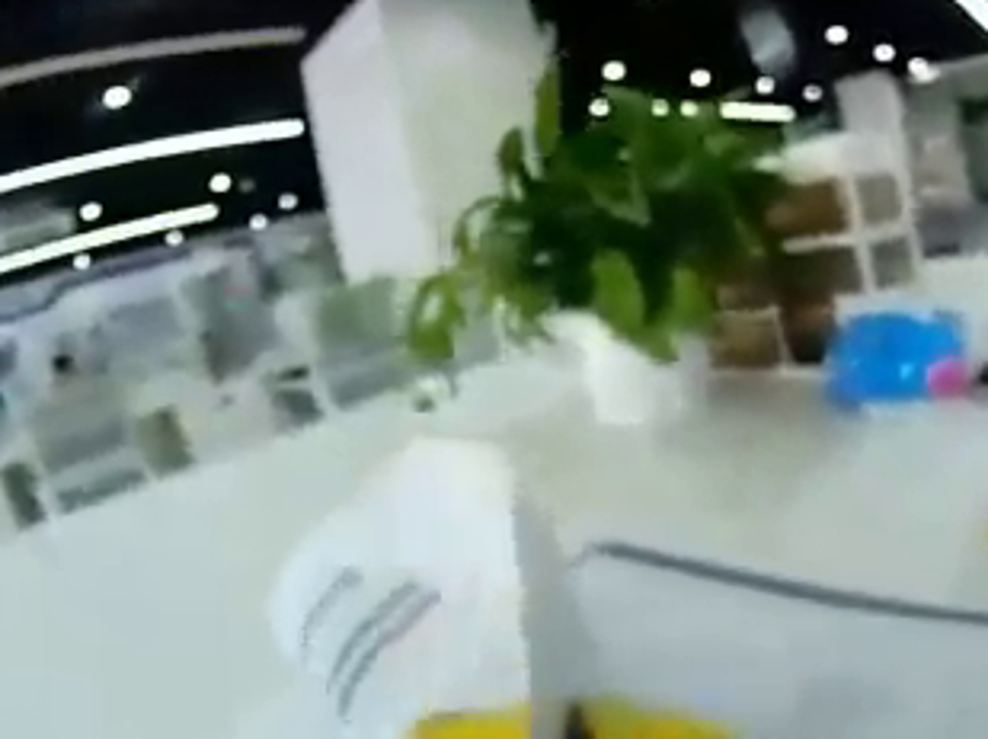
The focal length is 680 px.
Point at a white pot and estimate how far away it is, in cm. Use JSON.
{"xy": [634, 391], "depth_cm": 68.2}
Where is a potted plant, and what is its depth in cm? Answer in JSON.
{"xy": [618, 219], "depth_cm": 56.1}
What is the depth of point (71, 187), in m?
3.87
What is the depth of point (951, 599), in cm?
27.2
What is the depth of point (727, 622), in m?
0.31
